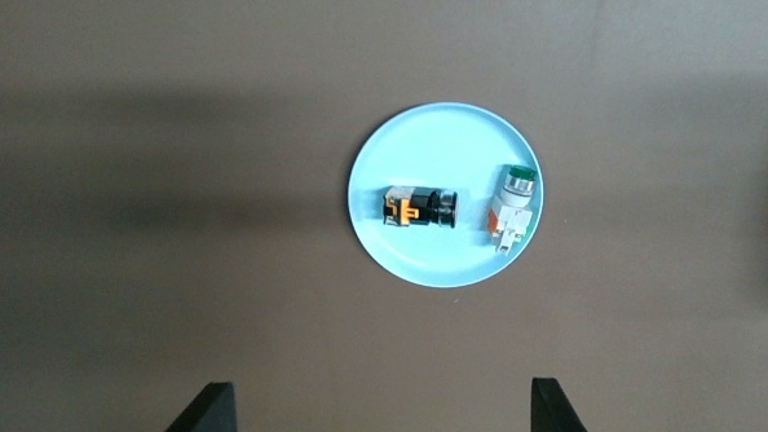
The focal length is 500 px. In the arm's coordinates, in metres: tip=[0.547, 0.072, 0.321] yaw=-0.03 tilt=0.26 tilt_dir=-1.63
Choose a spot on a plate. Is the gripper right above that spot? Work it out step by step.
Plate: at (449, 145)
Going straight down, the gripper lands at: (409, 150)
Error right in the picture ≈ 0.038 m
Error up in the picture ≈ 0.003 m
Picture right, in the arm's axes = (cos(yaw), sin(yaw)) = (cos(-0.03), sin(-0.03)) = (1.000, -0.030)
Picture up, in the arm's axes = (-sin(yaw), cos(yaw)) = (0.030, 1.000)
Move = error right × picture right + error up × picture up = 0.038 × (1.000, -0.030) + 0.003 × (0.030, 1.000) = (0.038, 0.002) m
Goal = tip + move = (0.547, 0.072) + (0.038, 0.002) = (0.585, 0.074) m
Distance to move = √(0.038² + 0.002²) = 0.038 m
Lined up (within 0.02 m)? 0.038 ≥ 0.02, so no
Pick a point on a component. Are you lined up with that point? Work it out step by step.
Component: at (510, 215)
Going straight down, the gripper lands at: (409, 150)
Error right in the picture ≈ 0.093 m
Error up in the picture ≈ -0.054 m
Picture right, in the arm's axes = (cos(yaw), sin(yaw)) = (cos(-0.03), sin(-0.03)) = (1.000, -0.030)
Picture up, in the arm's axes = (-sin(yaw), cos(yaw)) = (0.030, 1.000)
Move = error right × picture right + error up × picture up = 0.093 × (1.000, -0.030) + (-0.054) × (0.030, 1.000) = (0.091, -0.057) m
Goal = tip + move = (0.547, 0.072) + (0.091, -0.057) = (0.638, 0.015) m
Distance to move = √(0.091² + (-0.057)²) = 0.107 m
Lined up (within 0.02 m)? 0.107 ≥ 0.02, so no
